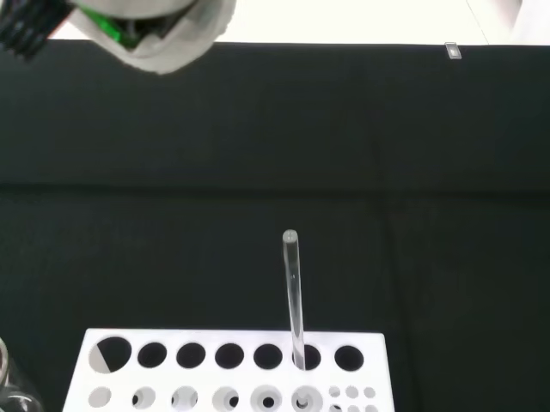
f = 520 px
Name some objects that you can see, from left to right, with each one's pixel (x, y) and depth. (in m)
1. white test tube rack: [117, 370], 0.409 m
2. glass stirring rod: [290, 238], 0.262 m

